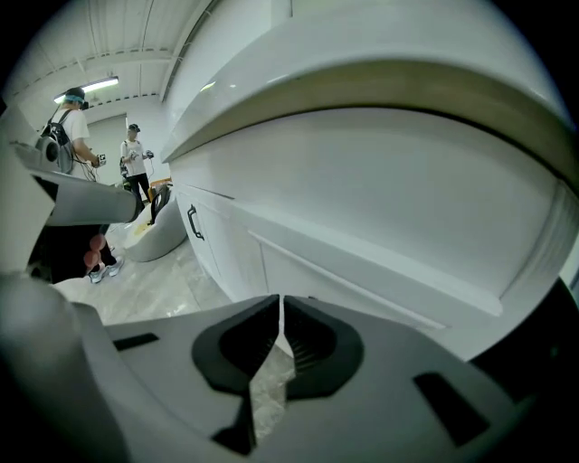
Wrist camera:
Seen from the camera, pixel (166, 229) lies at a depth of 41.0 in.
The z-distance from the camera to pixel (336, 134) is 2.8 in.
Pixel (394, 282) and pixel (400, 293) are 0.4 in apart.
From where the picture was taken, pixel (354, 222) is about 3.4 in away.
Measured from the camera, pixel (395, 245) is 2.8 in away.
